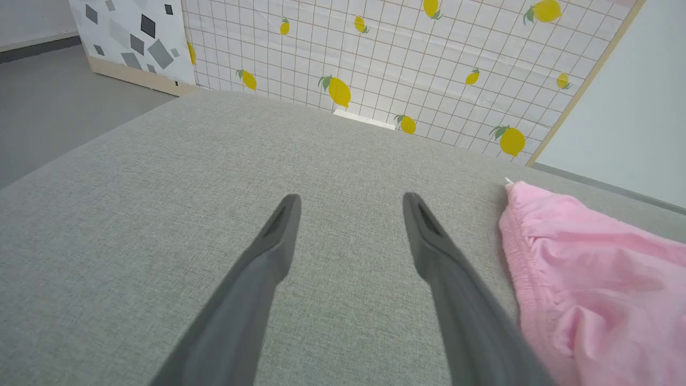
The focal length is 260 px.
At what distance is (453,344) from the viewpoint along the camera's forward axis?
2.41 inches

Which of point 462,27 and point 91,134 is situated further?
point 91,134

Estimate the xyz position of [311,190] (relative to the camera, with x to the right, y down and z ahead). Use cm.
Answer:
(-2.8, 0.7, 24.9)

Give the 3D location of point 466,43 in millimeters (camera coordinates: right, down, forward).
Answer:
(343, -380, 706)

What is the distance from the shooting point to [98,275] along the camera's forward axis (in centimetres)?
16.3

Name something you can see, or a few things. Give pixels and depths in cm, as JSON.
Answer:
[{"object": "waistband", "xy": [524, 269], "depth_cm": 20.0}, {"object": "lemon-patterned grid screen", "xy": [401, 54], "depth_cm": 76.3}]

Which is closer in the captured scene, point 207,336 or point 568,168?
point 207,336

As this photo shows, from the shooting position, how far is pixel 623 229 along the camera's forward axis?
205 mm

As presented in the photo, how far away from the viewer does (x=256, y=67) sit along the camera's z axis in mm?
901

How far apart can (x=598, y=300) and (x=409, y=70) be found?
74.4 cm

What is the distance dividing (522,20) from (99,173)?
2.939 feet

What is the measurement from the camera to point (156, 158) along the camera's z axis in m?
0.26

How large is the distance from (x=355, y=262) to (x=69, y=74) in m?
1.59

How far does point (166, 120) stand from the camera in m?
0.32

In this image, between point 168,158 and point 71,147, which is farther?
point 71,147

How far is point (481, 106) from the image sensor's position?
2.595 ft

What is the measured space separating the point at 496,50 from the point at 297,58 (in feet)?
1.92

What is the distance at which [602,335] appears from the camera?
14.8 cm
